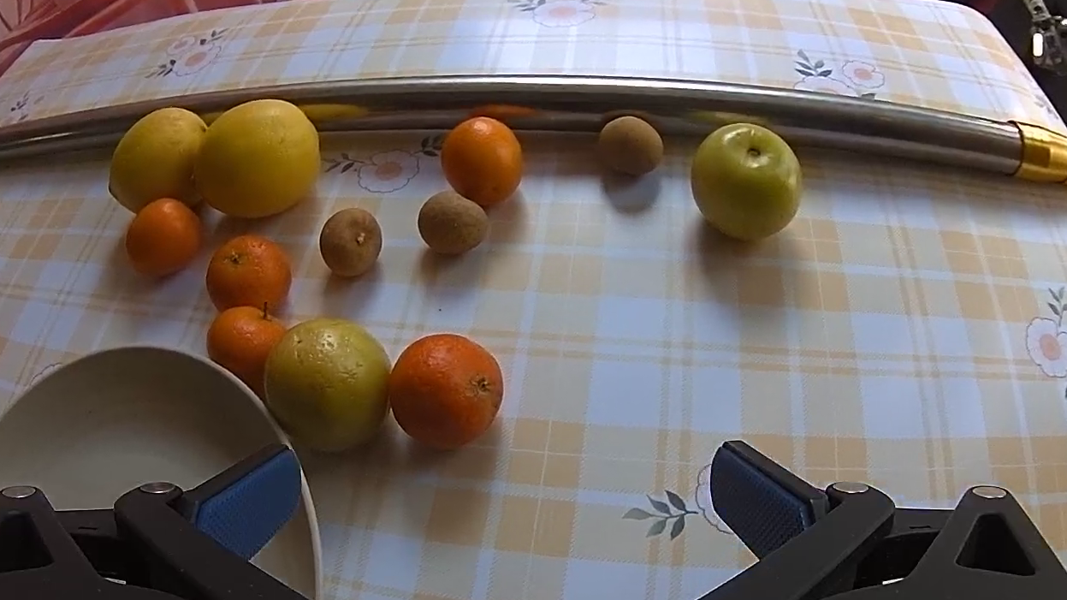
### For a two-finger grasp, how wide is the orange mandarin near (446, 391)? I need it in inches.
1.5 in.

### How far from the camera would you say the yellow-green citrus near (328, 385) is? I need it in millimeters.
205 mm.

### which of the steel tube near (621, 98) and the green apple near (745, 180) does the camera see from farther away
The steel tube.

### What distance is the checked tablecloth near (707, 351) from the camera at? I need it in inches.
9.3 in.

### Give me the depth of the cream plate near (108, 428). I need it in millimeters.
236 mm.

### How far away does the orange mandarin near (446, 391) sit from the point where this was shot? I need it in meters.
0.205 m.

